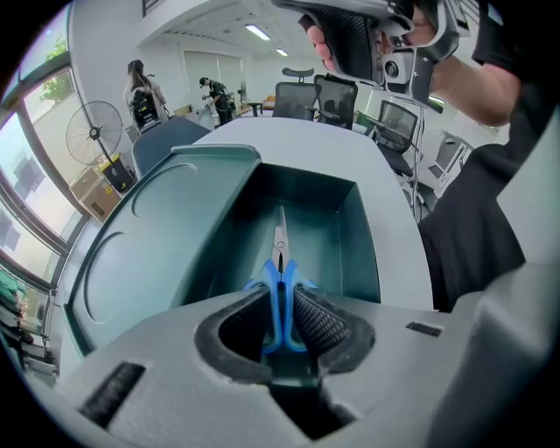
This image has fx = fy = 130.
nearer the camera? point (376, 134) or point (213, 111)
1. point (213, 111) 2. point (376, 134)
Answer: 2.
how far away is point (385, 143) from point (275, 150)
1. 463.5 centimetres 2. 287.9 centimetres 3. 746.2 centimetres 4. 178.9 centimetres
Answer: 4.
From the camera, how far is point (385, 143)?
1. 122.5 centimetres 2. 253.1 centimetres
Answer: 1.
Judging from the image, how far is point (299, 159) from point (213, 111)?
1. 66.6 centimetres 2. 125.3 centimetres 3. 235.5 centimetres 4. 442.7 centimetres
Answer: 4.
Compare the depth of point (275, 150) and point (388, 228). Which is farther?
1. point (275, 150) 2. point (388, 228)
Answer: 1.
how much farther is point (387, 150) compared to point (299, 159)
1. 195.0 centimetres 2. 91.9 centimetres 3. 413.6 centimetres
Answer: 2.
Estimate the true distance between point (376, 134) and point (387, 150).
1. 9.1 centimetres 2. 32.8 centimetres 3. 17.2 centimetres 4. 62.5 centimetres
Answer: 2.
